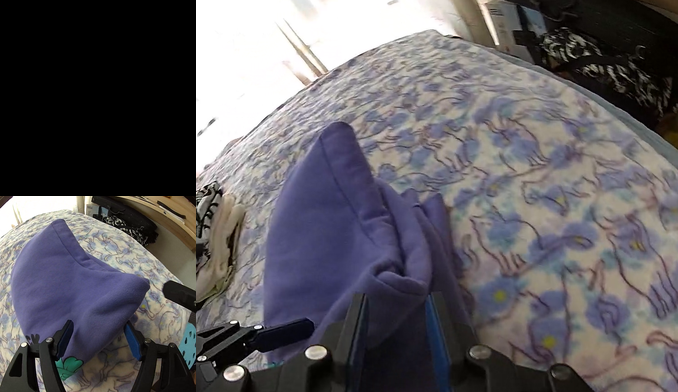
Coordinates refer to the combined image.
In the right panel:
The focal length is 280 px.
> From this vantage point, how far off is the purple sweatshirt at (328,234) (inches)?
Somewhere near 10.0 inches.
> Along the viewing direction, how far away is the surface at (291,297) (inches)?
The camera is 9.2 inches from the surface at (291,297).
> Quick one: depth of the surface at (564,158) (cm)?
Close to 36.0 centimetres.
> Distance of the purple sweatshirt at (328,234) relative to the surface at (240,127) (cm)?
Straight line: 139.6 centimetres.
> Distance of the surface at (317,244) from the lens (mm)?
The depth is 253 millimetres.
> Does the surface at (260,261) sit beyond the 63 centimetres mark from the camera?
no
